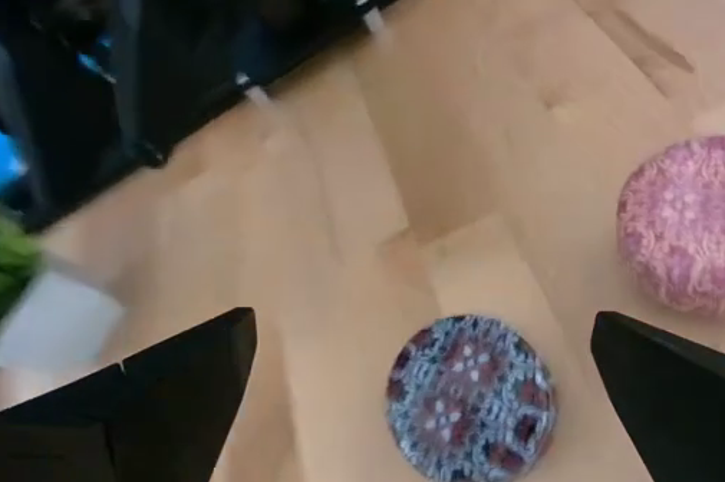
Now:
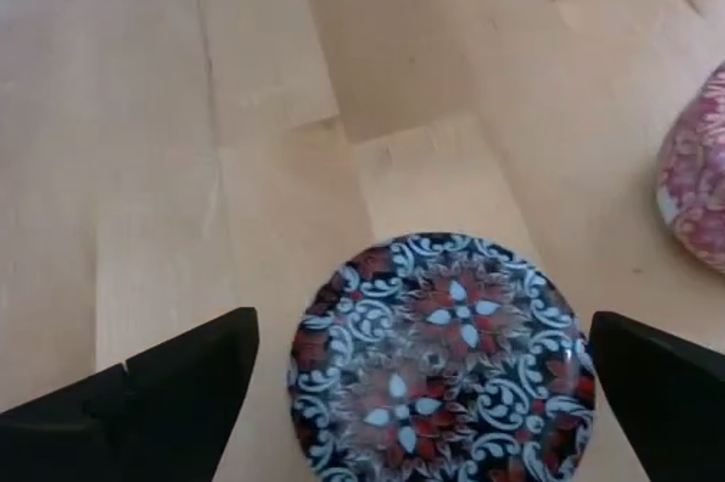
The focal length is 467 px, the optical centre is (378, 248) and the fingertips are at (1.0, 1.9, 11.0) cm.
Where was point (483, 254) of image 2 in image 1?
[481, 326]
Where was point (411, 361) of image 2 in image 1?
[445, 393]
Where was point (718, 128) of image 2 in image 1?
[626, 222]
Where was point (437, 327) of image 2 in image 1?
[457, 373]
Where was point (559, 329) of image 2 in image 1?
[525, 367]
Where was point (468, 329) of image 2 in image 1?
[474, 372]
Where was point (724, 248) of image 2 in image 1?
[657, 296]
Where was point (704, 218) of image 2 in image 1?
[639, 277]
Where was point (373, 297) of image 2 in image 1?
[423, 359]
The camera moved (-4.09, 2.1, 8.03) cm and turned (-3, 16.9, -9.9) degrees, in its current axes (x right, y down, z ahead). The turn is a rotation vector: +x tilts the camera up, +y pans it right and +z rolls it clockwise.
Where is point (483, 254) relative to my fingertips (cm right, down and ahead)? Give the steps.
Match in image 1: (481, 326)
Lens distortion: small
Corrected for the turn = (481, 326) rotated by (3, -16.9, 9.9) degrees = (330, 304)
Shift in x = 330 - 483 = -153 px
Pixels from centre = 330 - 378 = -48 px
Depth = (focal length * move right - pixels from centre * move ahead) / shift = (467 * (-4.09) - (-48) * 8.03) / (-153) = (-1910.03 - (-385.44)) / (-153) = -1524.59 / (-153) = 10.0 cm
Right of the camera = (x - centre x) * depth / focal length = (483 - 378) * 10.0 / 467 = 2.2 cm
Down from the camera = (y - centre y) * depth / focal length = (254 - 248) * 10.0 / 467 = 0.1 cm
Offset = (right, down, depth) - fingertips = (2.2, 0.1, 10.0) - (1.0, 1.9, 11.0) = (1.2, -1.8, -1.0) cm
Between the fingers? no
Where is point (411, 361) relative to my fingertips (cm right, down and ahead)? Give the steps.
Match in image 1: (445, 393)
Lens distortion: small
Corrected for the turn = (445, 393) rotated by (3, -16.9, 9.9) degrees = (283, 365)
Shift in x = 283 - 411 = -128 px
Pixels from centre = 283 - 378 = -95 px
Depth = (focal length * move right - pixels from centre * move ahead) / shift = (467 * (-4.09) - (-95) * 8.03) / (-128) = (-1910.03 - (-762.85)) / (-128) = -1147.18 / (-128) = 9.0 cm
Right of the camera = (x - centre x) * depth / focal length = (411 - 378) * 9.0 / 467 = 0.6 cm
Down from the camera = (y - centre y) * depth / focal length = (361 - 248) * 9.0 / 467 = 2.2 cm
Offset = (right, down, depth) - fingertips = (0.6, 2.2, 9.0) - (1.0, 1.9, 11.0) = (-0.4, 0.3, -2.0) cm
Between the fingers? yes
